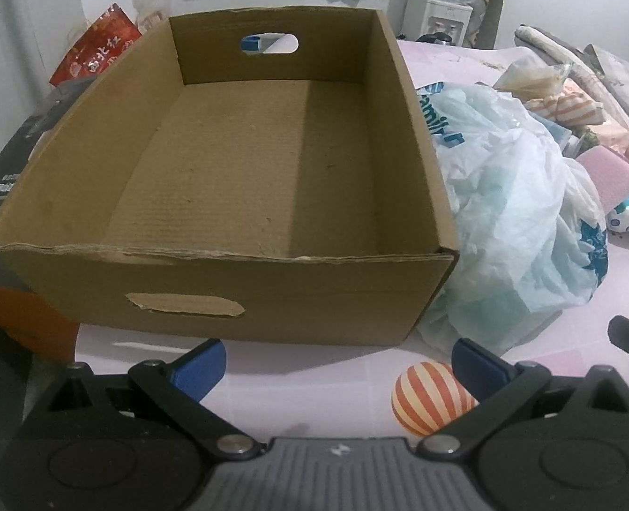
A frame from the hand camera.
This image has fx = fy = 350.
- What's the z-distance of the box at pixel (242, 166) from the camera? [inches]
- Around 13.4 in.
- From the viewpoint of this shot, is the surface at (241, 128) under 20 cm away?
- No.
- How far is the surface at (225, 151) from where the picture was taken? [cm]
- Around 35.5 cm.
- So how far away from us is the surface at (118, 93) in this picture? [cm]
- Around 29.4 cm.
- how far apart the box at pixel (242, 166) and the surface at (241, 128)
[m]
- Around 0.066 m.
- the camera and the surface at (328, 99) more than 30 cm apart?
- Yes.
